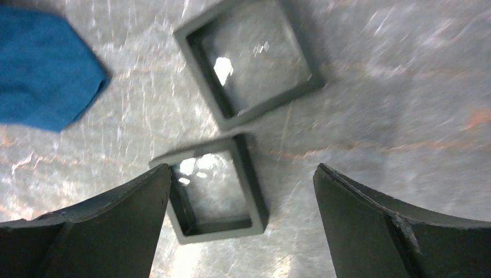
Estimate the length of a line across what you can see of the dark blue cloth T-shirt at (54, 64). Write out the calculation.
Actual size ≈ 9.4 cm
Endpoints: (54, 15), (54, 131)
Apparent size = 131 − 15 = 116 px
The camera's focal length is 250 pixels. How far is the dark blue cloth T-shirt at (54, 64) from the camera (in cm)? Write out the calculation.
Depth = focal length × actual size ÷ apparent size = 250 × 9.4 ÷ 116 = 20.3 cm
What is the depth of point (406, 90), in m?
0.144
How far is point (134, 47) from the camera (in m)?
0.185
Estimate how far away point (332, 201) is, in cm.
11.7
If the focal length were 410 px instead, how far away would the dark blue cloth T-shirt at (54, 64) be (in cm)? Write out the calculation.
Depth = focal length × actual size ÷ apparent size = 410 × 9.4 ÷ 116 = 33.2 cm
